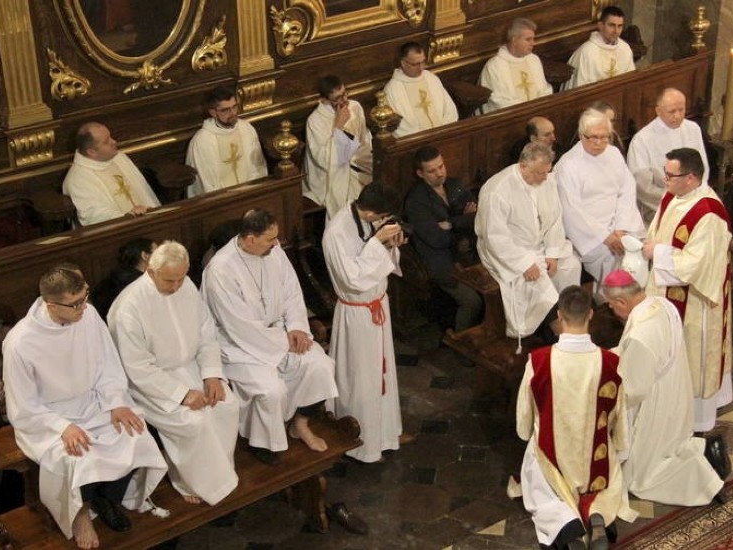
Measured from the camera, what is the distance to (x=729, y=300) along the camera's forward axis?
26.0ft

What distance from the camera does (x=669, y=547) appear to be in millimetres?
6916

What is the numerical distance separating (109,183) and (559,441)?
11.2ft

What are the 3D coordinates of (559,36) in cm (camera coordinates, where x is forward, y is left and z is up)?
(1112, -159, 197)

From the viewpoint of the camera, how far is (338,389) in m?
7.63

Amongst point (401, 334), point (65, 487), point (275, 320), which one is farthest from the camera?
point (401, 334)

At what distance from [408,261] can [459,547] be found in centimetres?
221

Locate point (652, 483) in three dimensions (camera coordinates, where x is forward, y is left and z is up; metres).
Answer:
(7.19, -1.53, -1.11)

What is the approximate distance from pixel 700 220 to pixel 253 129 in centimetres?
313

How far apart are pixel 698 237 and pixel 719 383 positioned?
0.92 meters

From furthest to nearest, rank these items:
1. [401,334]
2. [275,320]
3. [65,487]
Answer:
[401,334] > [275,320] > [65,487]

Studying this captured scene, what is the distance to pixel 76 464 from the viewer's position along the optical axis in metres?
6.19

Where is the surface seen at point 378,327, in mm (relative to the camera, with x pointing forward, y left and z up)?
(7500, -67, -292)

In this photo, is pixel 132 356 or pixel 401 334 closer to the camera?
pixel 132 356

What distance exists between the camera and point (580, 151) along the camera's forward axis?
866 centimetres

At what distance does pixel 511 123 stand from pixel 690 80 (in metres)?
1.99

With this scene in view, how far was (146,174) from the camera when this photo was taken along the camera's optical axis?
893 cm

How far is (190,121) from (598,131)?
2736 millimetres

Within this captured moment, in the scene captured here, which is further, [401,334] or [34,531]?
[401,334]

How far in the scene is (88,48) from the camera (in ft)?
27.7

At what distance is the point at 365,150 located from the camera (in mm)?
9422

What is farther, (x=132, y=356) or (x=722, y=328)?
(x=722, y=328)

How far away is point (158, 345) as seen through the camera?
265 inches
